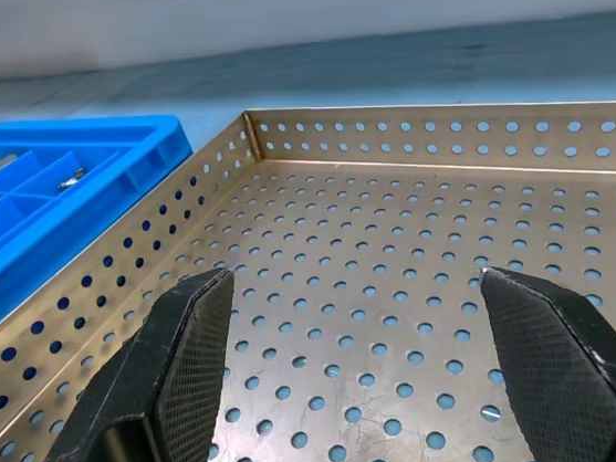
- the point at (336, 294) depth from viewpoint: 20.3 cm
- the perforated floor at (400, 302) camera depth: 19.1 cm
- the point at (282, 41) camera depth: 55.2 cm
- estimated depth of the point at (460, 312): 18.1 cm
